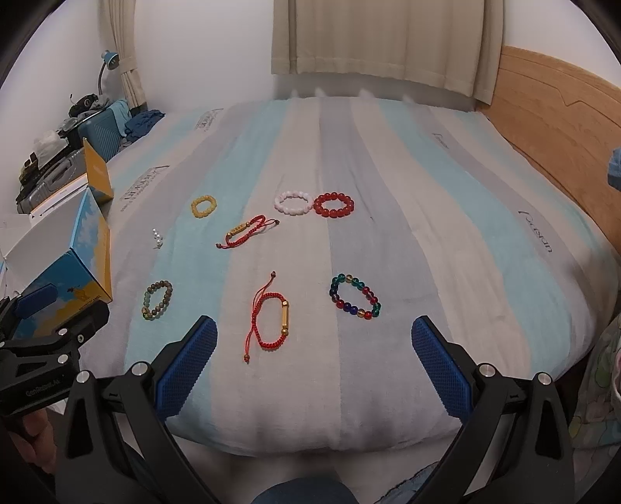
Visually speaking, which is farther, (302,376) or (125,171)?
(125,171)

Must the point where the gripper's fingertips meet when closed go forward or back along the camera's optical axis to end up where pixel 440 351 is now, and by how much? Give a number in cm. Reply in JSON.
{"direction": "back", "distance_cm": 4.9}

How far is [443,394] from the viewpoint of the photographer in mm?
72

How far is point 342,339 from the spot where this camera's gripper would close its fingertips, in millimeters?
147

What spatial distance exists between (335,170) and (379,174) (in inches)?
4.09

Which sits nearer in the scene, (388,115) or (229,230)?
(229,230)

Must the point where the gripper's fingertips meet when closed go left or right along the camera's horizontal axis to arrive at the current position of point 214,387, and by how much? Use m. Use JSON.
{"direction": "left", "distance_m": 0.115}

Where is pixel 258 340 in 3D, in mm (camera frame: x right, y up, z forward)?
(-66, -99, 250)

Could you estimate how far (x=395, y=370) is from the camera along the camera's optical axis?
0.768ft

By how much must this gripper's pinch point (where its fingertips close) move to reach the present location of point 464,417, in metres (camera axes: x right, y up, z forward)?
(0.047, -0.018, -0.076)

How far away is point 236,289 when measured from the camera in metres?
0.302

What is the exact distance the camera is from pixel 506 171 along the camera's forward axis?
0.626m

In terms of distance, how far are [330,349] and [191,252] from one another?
0.260 meters

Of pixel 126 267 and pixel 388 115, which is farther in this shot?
pixel 388 115

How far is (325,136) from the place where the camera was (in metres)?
0.718

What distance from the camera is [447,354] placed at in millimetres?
77

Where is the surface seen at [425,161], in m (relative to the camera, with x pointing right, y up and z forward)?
(0.315, 0.268, 0.608)

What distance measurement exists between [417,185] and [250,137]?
0.563 metres

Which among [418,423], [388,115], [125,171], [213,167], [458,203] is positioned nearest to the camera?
[418,423]

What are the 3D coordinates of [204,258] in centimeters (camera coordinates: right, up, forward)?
(-17.2, -0.8, 33.8)

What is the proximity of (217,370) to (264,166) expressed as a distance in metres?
0.476

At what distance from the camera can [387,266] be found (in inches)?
13.10

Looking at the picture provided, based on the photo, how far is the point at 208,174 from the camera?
1.770 feet

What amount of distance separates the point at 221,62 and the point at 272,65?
0.336 metres

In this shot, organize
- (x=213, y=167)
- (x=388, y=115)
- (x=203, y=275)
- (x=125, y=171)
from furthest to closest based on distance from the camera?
1. (x=388, y=115)
2. (x=125, y=171)
3. (x=213, y=167)
4. (x=203, y=275)

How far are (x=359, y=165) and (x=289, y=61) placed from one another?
76.4 cm

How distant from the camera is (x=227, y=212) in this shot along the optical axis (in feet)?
1.369
